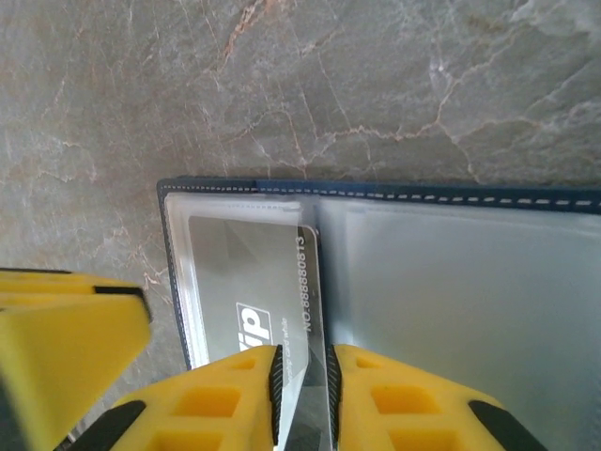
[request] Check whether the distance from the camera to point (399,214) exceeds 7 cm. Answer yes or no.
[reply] Yes
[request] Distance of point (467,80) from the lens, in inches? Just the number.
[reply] 3.0
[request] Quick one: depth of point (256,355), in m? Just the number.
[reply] 0.082
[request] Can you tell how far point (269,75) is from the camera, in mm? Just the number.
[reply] 108
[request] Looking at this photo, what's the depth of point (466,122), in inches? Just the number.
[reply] 3.0
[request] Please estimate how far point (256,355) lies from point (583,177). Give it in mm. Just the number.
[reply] 74
